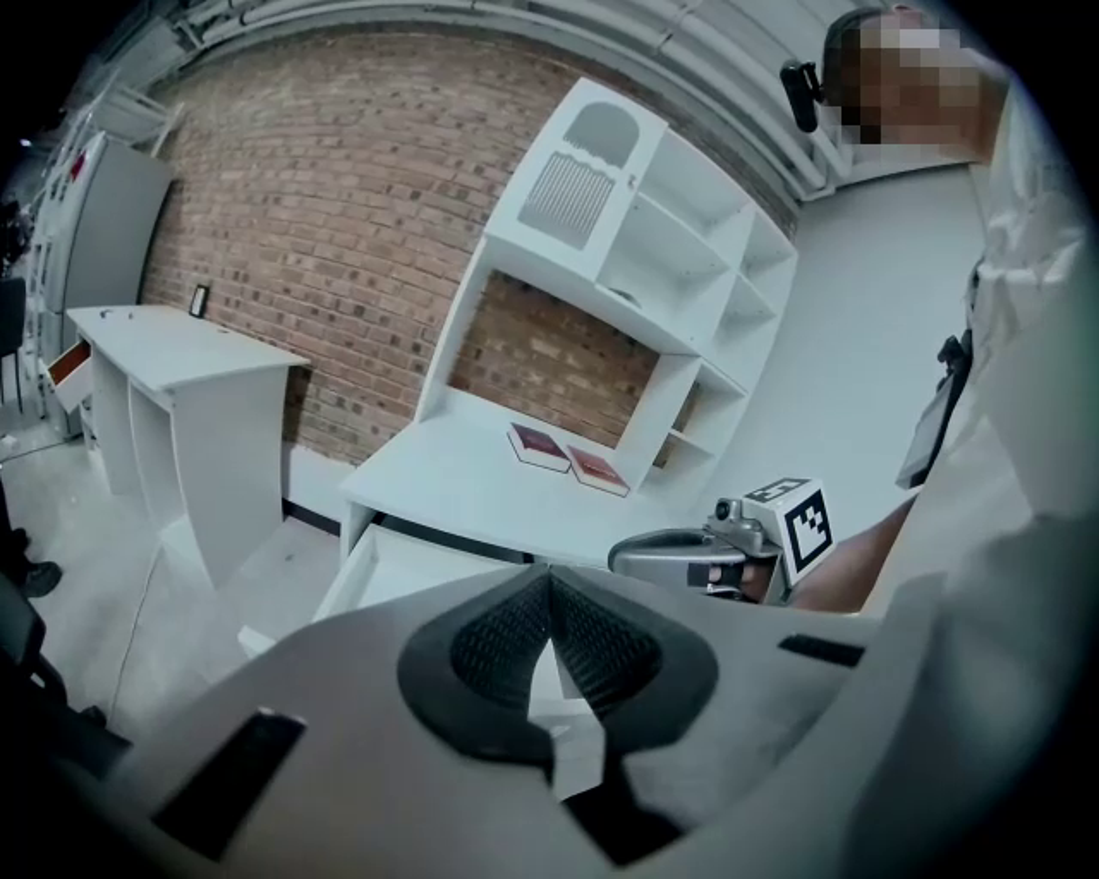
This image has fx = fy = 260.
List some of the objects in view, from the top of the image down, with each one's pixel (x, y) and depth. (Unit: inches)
1. white cabinet: [608, 212]; 21.1 in
2. white desk with hutch: [610, 212]; 21.1 in
3. red book: [533, 447]; 28.9 in
4. red book: [589, 469]; 31.8 in
5. white desk: [457, 472]; 19.9 in

